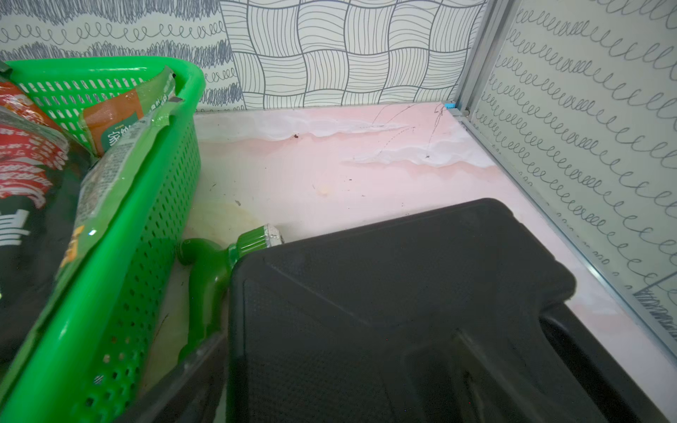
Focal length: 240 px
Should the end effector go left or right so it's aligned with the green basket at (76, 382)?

left

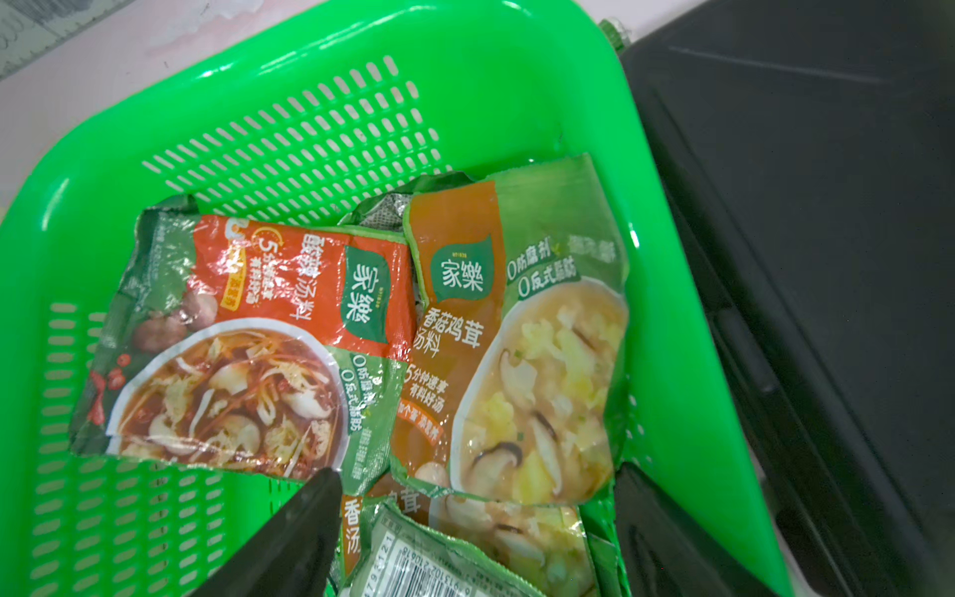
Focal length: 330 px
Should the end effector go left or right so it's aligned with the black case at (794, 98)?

right

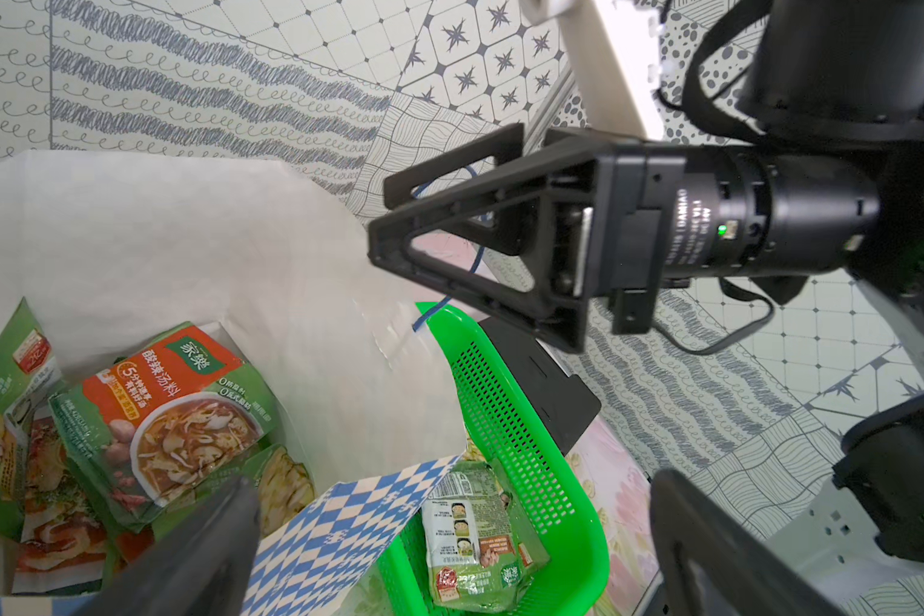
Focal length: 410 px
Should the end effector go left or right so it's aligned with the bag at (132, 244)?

left

